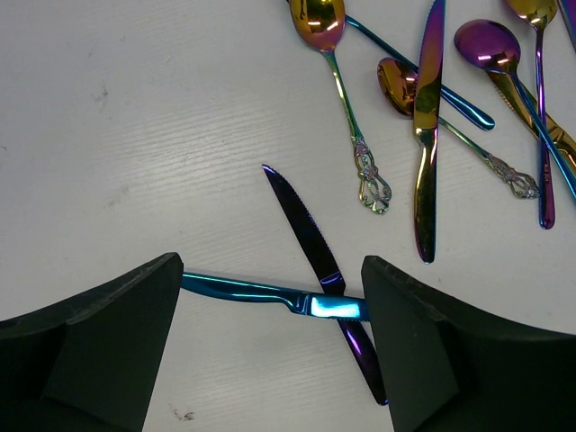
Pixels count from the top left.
- Is the fingertip distance to the purple knife at column 312, row 243 shorter than 0.2 m? Write 1 for yes and 0 for no.
- 1
- Hey, is the gold spoon at column 319, row 20 within 0.084 m of your fingertips right now? Write 1 for yes and 0 for no.
- 0
- How far are you from the gold-purple knife at column 427, row 103? Measure from the fingertips.
- About 0.204 m
